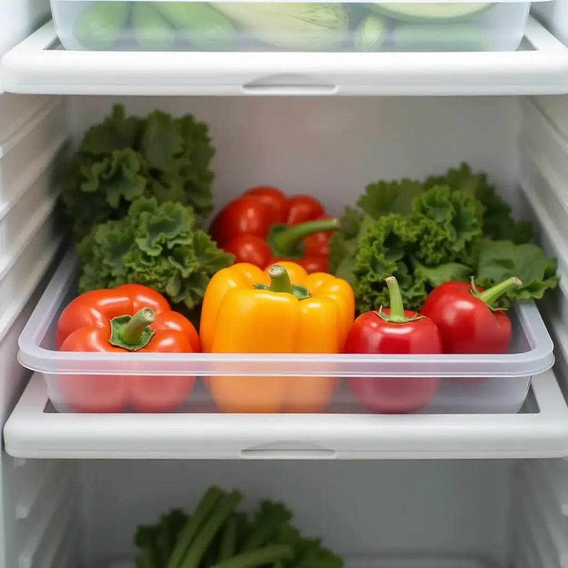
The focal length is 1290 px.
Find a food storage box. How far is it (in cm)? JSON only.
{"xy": [280, 375], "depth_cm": 79.6}
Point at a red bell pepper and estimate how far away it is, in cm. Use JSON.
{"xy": [125, 336], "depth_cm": 81.2}
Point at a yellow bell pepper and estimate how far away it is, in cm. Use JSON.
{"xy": [274, 331], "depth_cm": 80.6}
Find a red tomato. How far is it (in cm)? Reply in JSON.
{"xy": [393, 343], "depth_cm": 80.3}
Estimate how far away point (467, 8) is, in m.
0.785
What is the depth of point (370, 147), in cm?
100.3
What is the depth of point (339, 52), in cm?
80.5
